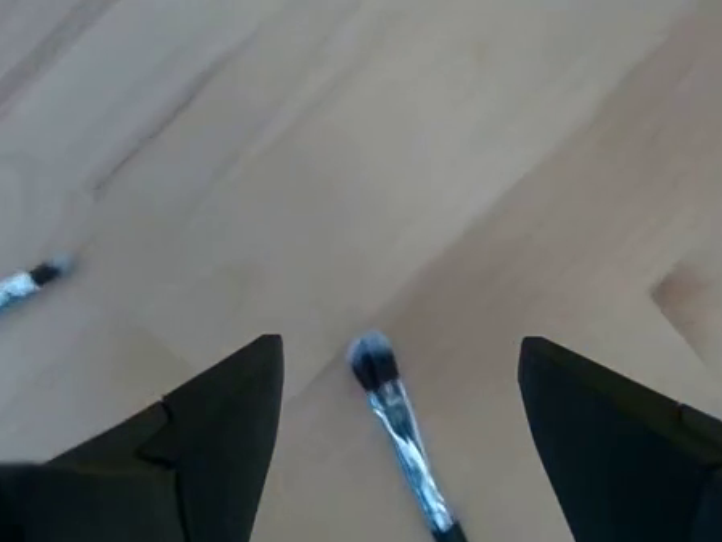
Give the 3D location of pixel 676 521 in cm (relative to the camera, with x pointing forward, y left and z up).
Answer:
(6.2, -3.8, -3.0)

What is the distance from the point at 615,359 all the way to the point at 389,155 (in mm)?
79

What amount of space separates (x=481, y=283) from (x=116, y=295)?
3.49 inches

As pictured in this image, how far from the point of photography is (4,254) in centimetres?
12.0

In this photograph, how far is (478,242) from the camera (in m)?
0.130

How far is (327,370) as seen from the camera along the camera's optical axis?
0.427 feet

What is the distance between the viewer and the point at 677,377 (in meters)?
0.139

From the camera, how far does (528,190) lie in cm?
13.0

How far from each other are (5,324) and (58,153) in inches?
1.66

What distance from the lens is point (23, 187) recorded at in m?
0.119

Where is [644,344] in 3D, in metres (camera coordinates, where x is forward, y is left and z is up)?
(0.137, -0.075, -0.019)

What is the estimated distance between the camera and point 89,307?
123mm

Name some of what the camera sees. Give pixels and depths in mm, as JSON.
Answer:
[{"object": "brush", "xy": [401, 427], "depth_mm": 131}]

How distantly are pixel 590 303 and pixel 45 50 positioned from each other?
0.472 feet

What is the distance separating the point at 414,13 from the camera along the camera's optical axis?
0.123 meters
